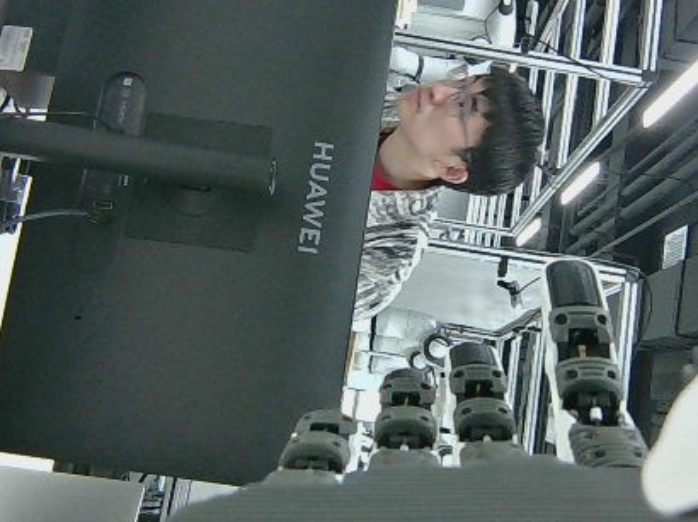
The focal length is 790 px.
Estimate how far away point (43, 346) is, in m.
0.715
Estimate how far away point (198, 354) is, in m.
0.708
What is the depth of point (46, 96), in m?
0.828
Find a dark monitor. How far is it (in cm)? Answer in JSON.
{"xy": [176, 329], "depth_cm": 71.2}
